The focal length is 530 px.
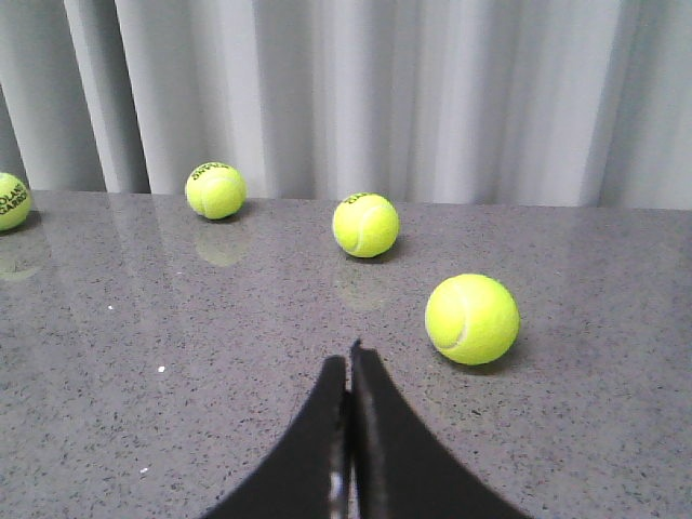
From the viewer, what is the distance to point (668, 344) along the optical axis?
0.410m

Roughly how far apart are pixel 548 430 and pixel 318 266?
27.3 centimetres

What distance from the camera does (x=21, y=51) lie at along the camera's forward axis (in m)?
0.660

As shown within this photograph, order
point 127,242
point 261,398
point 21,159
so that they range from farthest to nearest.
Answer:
point 21,159
point 127,242
point 261,398

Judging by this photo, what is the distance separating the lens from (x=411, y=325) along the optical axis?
1.439 ft

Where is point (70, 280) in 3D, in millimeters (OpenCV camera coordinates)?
(-275, 32, 525)

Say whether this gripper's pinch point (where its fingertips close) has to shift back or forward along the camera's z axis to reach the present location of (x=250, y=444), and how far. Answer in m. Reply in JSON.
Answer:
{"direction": "forward", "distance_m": 0.212}

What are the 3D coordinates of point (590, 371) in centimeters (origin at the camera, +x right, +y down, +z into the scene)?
(17.3, 8.8, 38.3)

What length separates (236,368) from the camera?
1.296 feet

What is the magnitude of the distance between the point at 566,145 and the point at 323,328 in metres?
0.387

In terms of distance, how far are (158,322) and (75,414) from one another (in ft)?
0.358

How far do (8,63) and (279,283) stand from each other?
0.470 m

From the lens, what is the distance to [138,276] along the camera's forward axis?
527mm

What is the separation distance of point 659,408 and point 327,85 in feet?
1.589

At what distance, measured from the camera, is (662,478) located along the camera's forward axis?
30.0 cm

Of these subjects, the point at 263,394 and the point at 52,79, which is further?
the point at 52,79

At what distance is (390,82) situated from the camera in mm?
636

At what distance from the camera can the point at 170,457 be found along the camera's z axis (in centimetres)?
32.2

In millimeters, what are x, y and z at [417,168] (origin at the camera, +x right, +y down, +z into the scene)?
(88, -104, 686)

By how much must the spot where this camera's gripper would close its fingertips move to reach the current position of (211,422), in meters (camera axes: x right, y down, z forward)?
(-0.091, 0.081, 0.230)

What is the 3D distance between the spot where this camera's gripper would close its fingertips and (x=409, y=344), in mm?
305

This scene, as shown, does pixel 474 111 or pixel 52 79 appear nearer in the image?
pixel 474 111

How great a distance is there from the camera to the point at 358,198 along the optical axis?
532 millimetres

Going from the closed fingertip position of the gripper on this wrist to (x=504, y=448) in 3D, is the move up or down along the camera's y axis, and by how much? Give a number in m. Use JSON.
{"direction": "down", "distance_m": 0.089}

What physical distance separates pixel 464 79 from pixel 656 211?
28.1 cm

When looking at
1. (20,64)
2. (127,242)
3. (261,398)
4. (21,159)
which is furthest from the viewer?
(21,159)

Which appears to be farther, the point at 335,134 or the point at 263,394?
the point at 335,134
